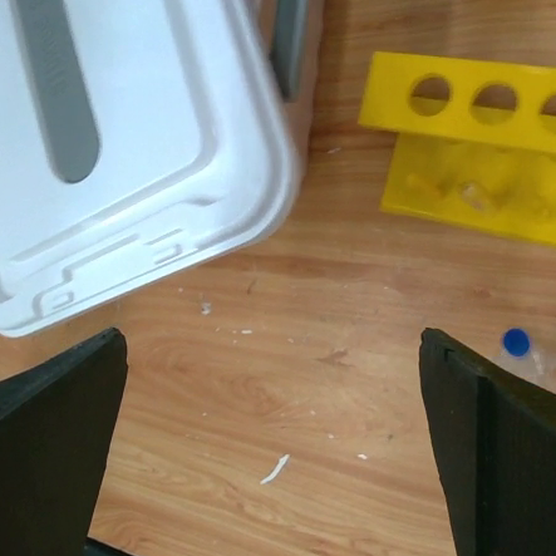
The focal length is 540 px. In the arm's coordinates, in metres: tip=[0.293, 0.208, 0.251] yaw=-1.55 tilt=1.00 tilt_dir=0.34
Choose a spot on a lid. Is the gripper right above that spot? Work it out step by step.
Lid: at (119, 153)
Going straight down, the gripper lands at: (440, 322)
Offset right in the image ≈ -0.119 m
Offset up in the image ≈ 0.084 m
Image right, in the arm's axes = (cos(yaw), sin(yaw)) = (cos(-1.55), sin(-1.55)) = (0.021, -1.000)
Image up, in the arm's axes = (-sin(yaw), cos(yaw)) = (1.000, 0.021)
Move = offset right * image right + offset up * image up = -0.119 * (0.021, -1.000) + 0.084 * (1.000, 0.021) = (0.082, 0.121) m
New position = tip + move = (0.293, 0.208) + (0.082, 0.121) = (0.375, 0.329) m
Length of the move = sqrt(0.082^2 + 0.121^2) = 0.146 m
Lined up (within 0.02 m)? 0.146 >= 0.02, so no
